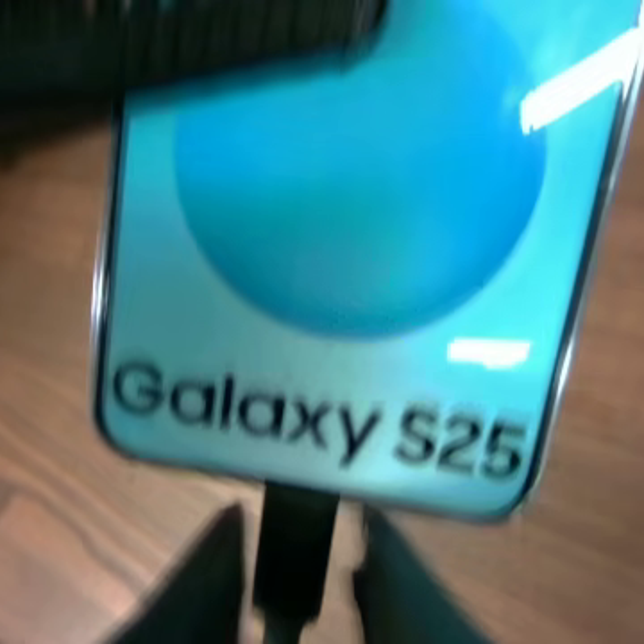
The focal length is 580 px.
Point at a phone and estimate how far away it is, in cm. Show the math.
Pixel: (356, 211)
Edges: (115, 178), (588, 264)
Apparent size = √((588 − 115)² + (264 − 178)²) = 481 px
True size ≈ 6.9 cm
Distance = focal length × true size ÷ apparent size = 580 × 6.9 ÷ 481 = 8.3 cm
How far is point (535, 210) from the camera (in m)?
0.078
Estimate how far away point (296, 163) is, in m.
0.080
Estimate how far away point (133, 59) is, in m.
0.073
